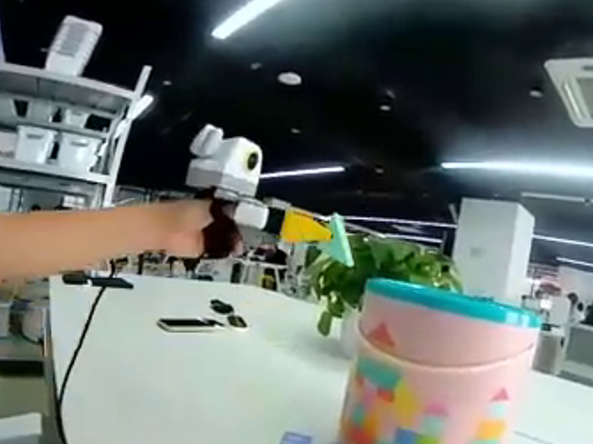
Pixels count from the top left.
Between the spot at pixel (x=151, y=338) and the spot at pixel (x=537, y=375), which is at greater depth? the spot at pixel (x=537, y=375)
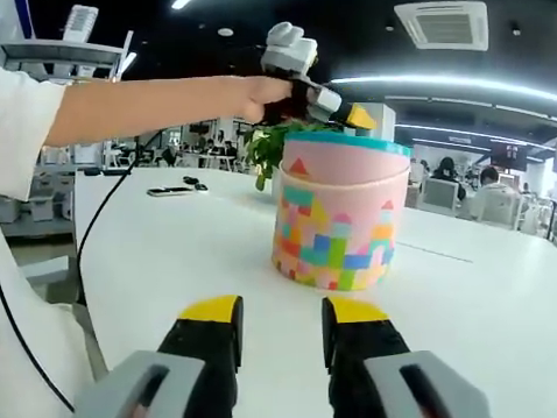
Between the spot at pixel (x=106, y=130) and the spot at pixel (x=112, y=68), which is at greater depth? the spot at pixel (x=112, y=68)
